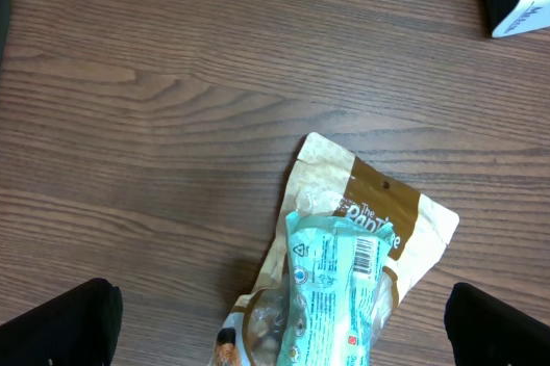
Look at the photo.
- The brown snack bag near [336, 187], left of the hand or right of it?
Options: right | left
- right
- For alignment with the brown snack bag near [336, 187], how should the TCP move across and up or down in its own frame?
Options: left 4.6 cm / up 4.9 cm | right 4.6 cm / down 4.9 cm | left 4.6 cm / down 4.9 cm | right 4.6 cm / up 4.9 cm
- right 4.6 cm / down 4.9 cm
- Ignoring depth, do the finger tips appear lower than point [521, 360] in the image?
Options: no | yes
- no
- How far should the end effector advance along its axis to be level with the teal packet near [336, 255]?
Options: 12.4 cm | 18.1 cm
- 12.4 cm
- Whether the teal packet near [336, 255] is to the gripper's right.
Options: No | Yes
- Yes
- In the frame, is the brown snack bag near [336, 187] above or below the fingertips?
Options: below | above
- above
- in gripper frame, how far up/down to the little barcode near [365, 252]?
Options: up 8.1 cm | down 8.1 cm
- down 8.1 cm
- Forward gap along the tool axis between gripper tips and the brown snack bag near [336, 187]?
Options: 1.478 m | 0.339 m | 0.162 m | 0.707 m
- 0.162 m
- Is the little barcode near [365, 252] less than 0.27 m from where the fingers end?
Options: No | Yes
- Yes
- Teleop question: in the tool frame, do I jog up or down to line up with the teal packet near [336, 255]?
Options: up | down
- down
